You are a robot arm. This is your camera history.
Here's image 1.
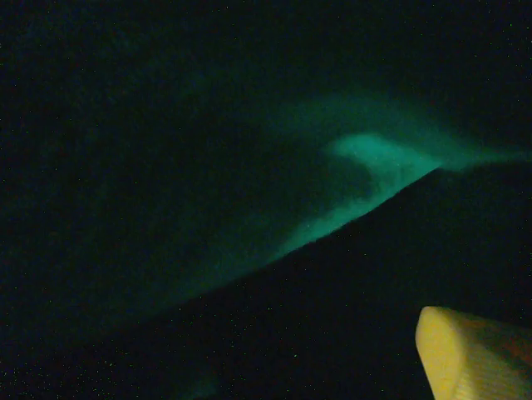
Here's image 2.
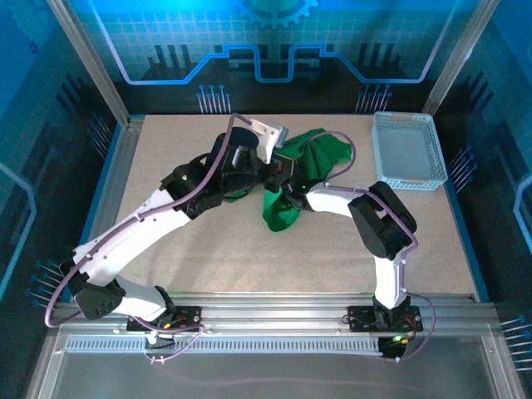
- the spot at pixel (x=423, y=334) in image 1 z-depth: 0.09 metres
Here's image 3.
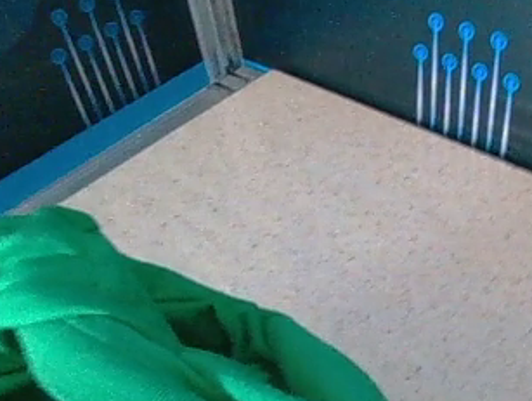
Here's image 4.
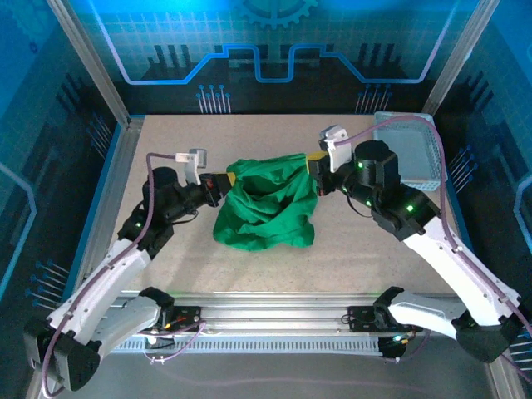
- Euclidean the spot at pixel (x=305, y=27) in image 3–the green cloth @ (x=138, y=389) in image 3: 0.74 metres
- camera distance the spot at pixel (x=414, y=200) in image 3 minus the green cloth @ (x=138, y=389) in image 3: 0.53 metres
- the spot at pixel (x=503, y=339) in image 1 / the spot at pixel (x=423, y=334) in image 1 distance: 0.02 metres
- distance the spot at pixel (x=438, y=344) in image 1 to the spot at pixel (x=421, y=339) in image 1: 0.01 metres
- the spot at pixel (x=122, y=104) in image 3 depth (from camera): 0.91 metres
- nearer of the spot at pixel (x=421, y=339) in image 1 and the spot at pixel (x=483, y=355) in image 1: the spot at pixel (x=483, y=355) in image 1
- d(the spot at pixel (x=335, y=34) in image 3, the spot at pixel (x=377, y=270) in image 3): 0.32 metres
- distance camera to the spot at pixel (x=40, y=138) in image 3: 0.84 metres
